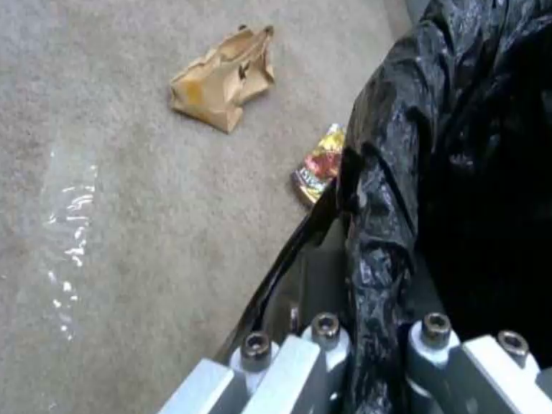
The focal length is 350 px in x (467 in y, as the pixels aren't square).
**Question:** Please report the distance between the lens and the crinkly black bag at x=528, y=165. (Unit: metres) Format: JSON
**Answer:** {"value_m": 0.183}

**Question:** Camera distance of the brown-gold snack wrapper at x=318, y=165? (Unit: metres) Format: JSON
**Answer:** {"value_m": 0.579}

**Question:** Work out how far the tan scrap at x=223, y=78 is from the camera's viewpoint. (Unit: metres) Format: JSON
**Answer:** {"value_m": 0.501}

